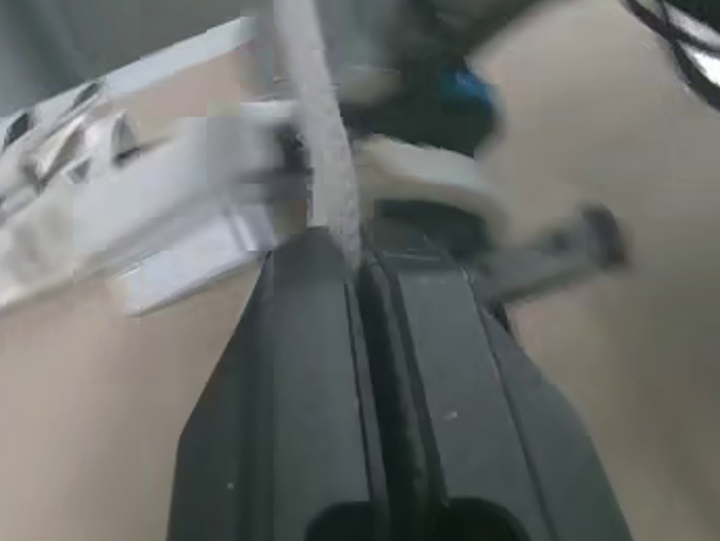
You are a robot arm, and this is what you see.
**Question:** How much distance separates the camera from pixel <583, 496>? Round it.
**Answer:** about 0.06 m

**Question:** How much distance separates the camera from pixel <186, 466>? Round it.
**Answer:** about 0.06 m

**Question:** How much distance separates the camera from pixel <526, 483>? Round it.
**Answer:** about 0.06 m

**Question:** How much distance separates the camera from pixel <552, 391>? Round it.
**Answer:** about 0.07 m

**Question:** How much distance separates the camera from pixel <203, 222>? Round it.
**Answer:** about 0.40 m

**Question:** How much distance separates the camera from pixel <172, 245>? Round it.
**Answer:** about 0.40 m

